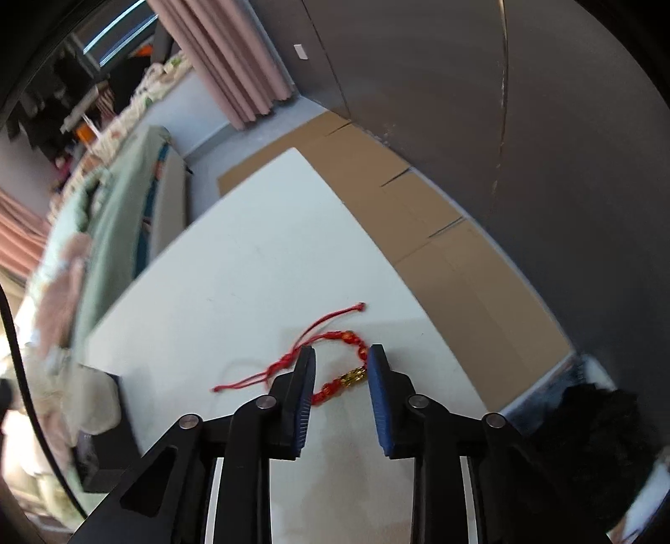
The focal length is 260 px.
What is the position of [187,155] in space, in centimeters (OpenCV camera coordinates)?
(-97.9, -85.3, 129.7)

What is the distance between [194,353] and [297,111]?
58.01 inches

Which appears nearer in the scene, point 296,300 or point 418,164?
point 296,300

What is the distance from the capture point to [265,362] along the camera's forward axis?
152mm

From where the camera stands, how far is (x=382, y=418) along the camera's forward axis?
7.4 centimetres

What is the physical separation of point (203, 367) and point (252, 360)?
1.89 inches

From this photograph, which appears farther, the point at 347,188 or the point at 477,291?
the point at 347,188

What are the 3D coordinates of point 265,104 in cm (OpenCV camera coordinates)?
(-42.5, -106.0, 117.6)

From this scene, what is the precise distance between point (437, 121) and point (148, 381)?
70.0cm

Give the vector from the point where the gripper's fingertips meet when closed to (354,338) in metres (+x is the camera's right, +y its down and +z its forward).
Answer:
(0.007, -0.009, 0.007)

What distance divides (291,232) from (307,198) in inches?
1.24

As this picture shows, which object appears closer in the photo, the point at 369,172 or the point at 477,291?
the point at 477,291

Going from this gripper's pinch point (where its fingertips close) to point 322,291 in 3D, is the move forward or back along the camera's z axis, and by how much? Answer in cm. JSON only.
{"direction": "forward", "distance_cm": 2.7}

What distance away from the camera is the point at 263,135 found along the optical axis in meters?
1.19

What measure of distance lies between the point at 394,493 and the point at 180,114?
70.37 inches

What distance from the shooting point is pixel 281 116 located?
1.24 meters

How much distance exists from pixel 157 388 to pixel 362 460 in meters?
0.19

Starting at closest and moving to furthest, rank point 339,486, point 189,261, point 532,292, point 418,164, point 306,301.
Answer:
point 339,486 → point 306,301 → point 189,261 → point 532,292 → point 418,164

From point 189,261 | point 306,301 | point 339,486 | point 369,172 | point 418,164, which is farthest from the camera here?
point 369,172

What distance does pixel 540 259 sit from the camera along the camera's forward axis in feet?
1.40

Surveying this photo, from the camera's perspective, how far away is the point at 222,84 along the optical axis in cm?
94.5

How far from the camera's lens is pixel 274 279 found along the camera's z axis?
0.17 meters

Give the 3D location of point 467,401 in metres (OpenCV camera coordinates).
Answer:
(0.061, 0.054, 0.104)

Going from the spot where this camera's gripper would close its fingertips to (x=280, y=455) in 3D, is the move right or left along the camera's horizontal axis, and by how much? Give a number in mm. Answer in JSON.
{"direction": "left", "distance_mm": 18}

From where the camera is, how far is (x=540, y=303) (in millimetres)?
476

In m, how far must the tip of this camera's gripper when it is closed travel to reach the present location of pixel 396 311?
0.04

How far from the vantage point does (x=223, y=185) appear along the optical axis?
1095 mm
